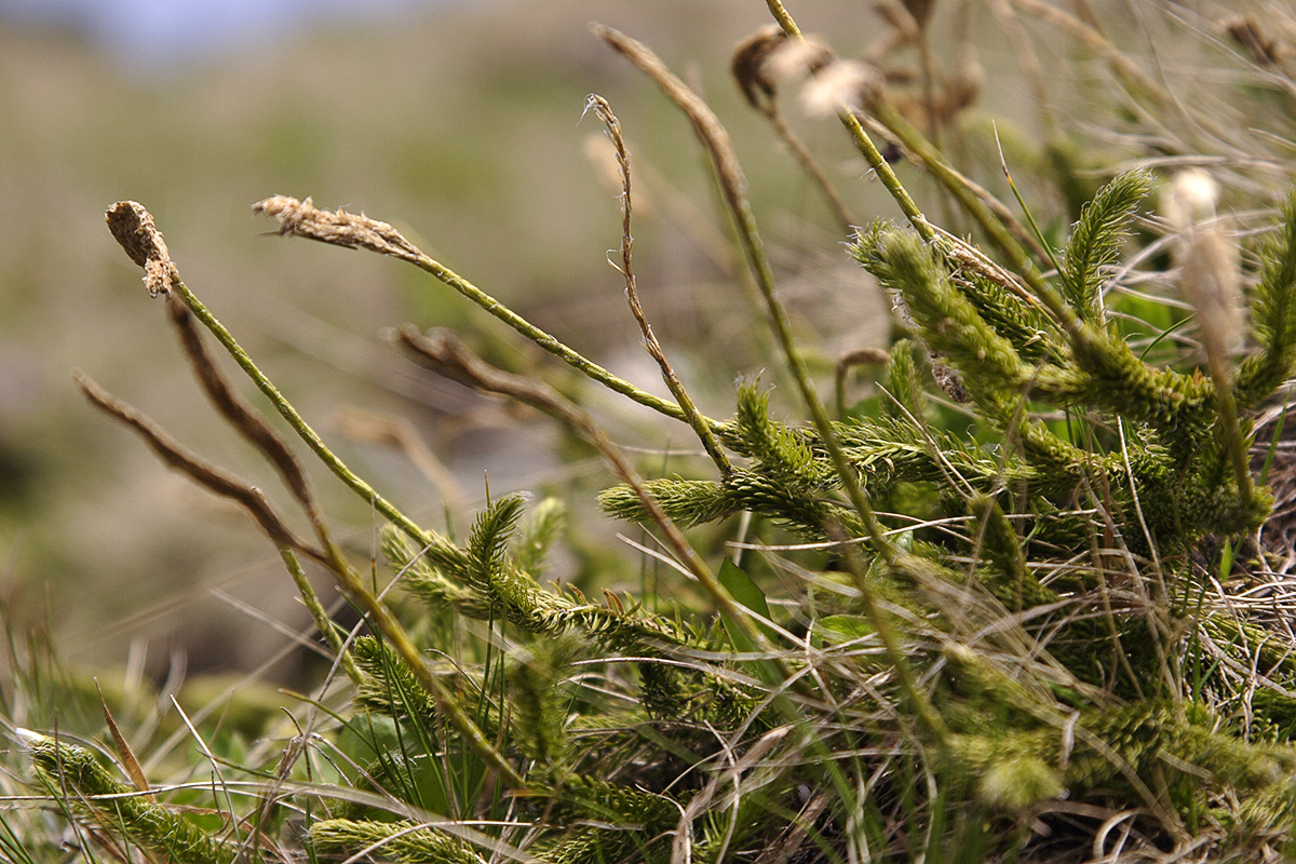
Query: check: width of the fuzzy green spike at (x=1099, y=241) < 2 centimeters?
(A) Yes
(B) No
Result: A
Query: Find the depth of the green leaf at (x=745, y=599).
(A) 21.2 centimeters
(B) 94.0 centimeters
(C) 44.6 centimeters
Result: A
Query: Planning a pinch grasp on the green leaf at (x=745, y=599): how wide is it (centimeters)?
Result: 0.8 centimeters
Query: The dried brown spore cone at (x=336, y=227) length (centimeters)?
Result: 2.9 centimeters
Query: I'd like the distance from the camera to the fuzzy green spike at (x=1099, y=241).
(A) 10.1 centimeters
(B) 18.2 centimeters
Result: B
